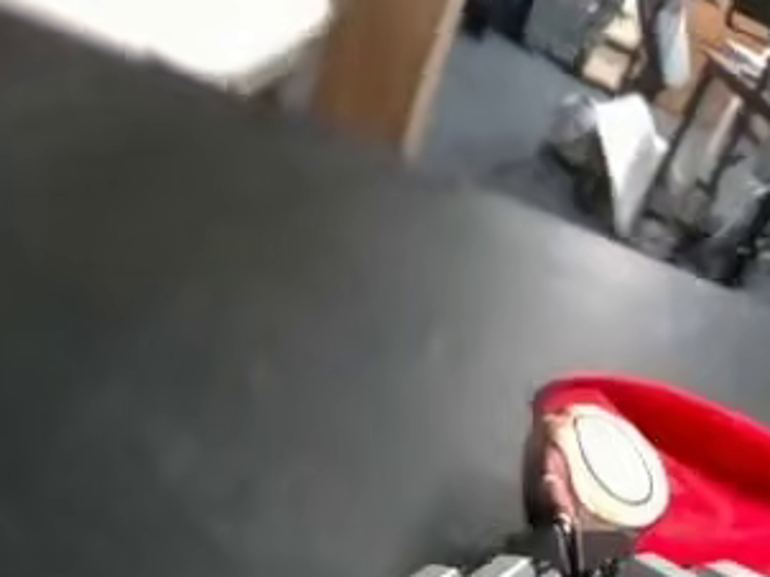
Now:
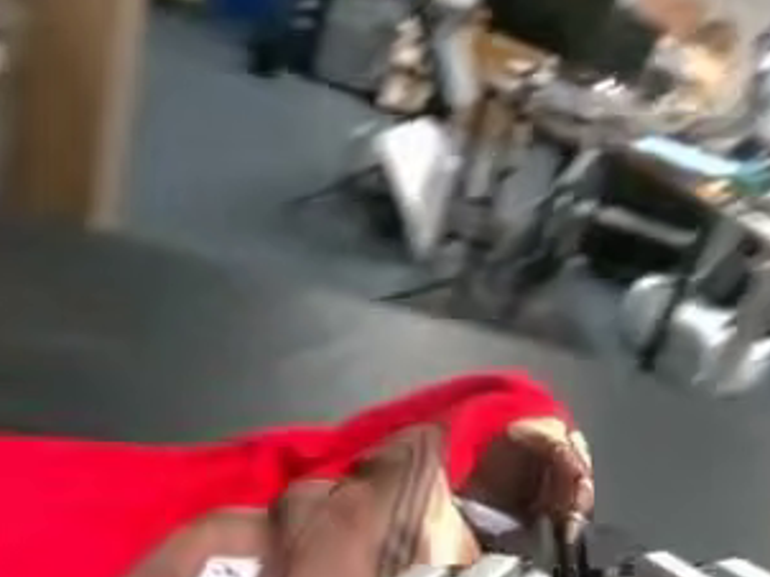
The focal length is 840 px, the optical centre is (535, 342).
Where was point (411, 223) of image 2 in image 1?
[616, 200]
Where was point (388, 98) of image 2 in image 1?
[589, 71]
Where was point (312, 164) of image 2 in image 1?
[515, 131]
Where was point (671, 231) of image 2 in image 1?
out of view
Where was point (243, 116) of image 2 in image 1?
[456, 76]
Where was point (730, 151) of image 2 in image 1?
out of view
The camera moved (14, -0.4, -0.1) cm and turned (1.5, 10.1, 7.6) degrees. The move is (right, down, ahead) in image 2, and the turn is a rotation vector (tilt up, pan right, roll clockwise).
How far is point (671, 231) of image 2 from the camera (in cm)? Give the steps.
Match in image 1: out of view, so can't triangulate
Estimated depth ≈ 410.5 cm
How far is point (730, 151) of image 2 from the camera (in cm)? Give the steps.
Match in image 1: out of view, so can't triangulate
Estimated depth ≈ 298.3 cm
